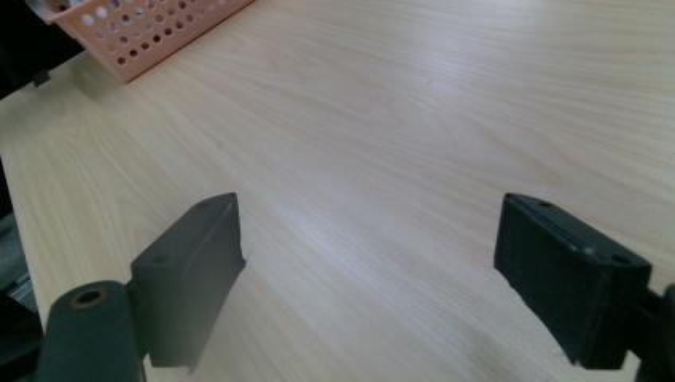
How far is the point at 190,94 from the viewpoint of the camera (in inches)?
12.94

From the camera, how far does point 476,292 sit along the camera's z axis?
5.87 inches

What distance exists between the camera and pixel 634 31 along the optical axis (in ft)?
0.731

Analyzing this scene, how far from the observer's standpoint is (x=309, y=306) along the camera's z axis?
0.544ft

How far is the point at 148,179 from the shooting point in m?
0.262

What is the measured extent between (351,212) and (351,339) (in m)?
0.068

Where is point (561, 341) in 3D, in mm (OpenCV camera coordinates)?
(49, 33, 75)

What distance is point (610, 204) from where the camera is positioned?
0.516 feet

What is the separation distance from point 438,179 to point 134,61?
360 millimetres

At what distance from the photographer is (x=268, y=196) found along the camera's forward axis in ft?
0.715

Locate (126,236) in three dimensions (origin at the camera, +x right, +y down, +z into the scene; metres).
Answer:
(-0.140, 0.031, 0.229)

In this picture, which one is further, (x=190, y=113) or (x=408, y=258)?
(x=190, y=113)

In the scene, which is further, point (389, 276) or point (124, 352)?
point (389, 276)

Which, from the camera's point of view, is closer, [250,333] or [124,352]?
[124,352]

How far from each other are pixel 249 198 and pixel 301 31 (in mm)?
212

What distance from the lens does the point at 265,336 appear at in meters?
0.162

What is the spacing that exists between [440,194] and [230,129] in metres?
0.174

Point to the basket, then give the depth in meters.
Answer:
[152,27], 0.375 meters
